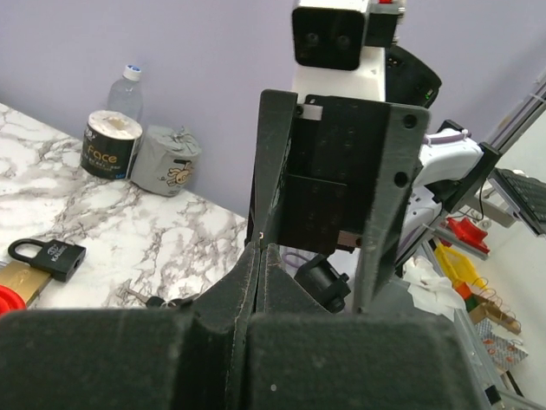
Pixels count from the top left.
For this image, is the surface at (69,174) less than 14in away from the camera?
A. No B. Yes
A

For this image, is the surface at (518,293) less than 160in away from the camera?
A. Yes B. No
A

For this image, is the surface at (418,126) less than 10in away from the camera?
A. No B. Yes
B

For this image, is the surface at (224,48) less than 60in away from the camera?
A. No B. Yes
B

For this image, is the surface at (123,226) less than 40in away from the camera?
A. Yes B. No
A

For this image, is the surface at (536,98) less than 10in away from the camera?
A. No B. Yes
A

